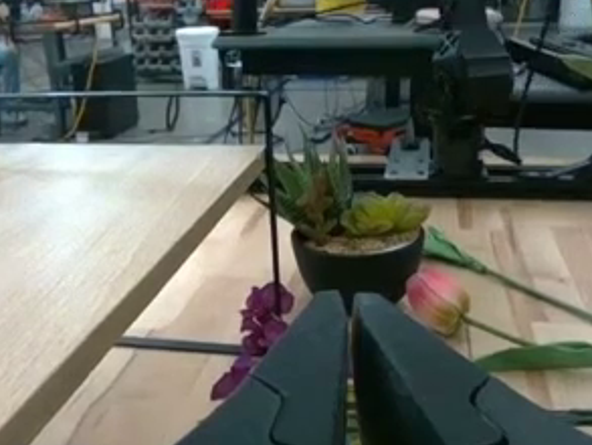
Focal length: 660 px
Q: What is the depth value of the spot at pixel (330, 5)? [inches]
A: 56.4 in
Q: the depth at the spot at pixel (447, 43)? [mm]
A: 700 mm
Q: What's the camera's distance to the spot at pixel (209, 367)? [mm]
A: 445 mm
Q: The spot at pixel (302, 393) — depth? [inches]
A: 2.8 in
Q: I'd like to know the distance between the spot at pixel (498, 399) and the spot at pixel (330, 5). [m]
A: 1.453 m
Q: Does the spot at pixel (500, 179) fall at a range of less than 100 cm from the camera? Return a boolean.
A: true
